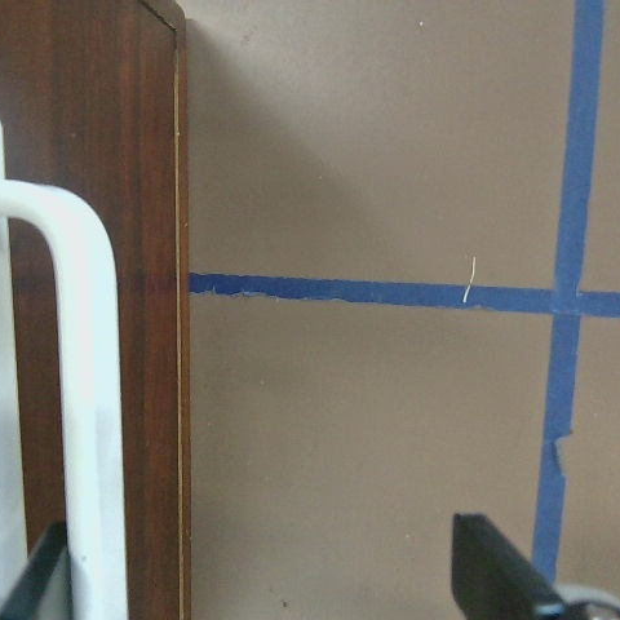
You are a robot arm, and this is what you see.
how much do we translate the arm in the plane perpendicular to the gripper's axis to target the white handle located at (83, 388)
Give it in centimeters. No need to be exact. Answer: 4 to the left, 5 up
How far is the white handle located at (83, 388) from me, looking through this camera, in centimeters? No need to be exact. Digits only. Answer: 12
